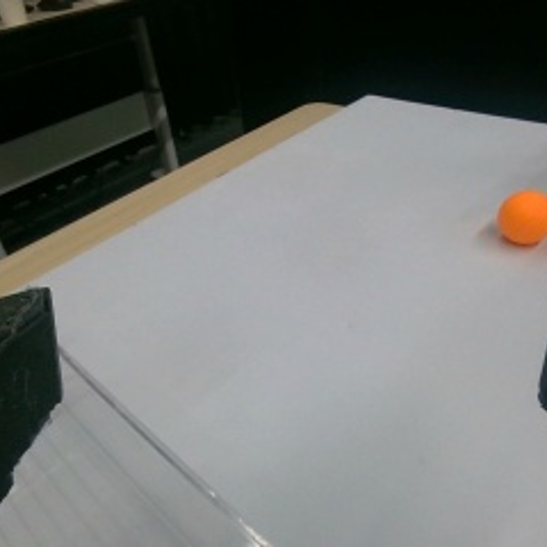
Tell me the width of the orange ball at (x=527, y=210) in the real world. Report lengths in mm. 40 mm or so.
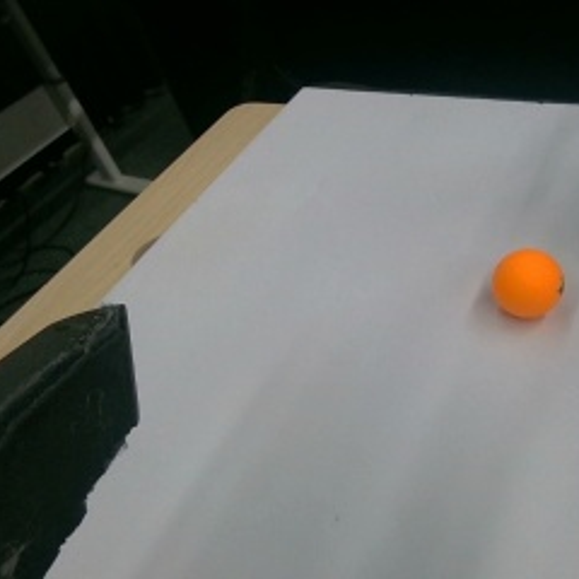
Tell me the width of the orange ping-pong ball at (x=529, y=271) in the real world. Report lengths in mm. 38 mm or so.
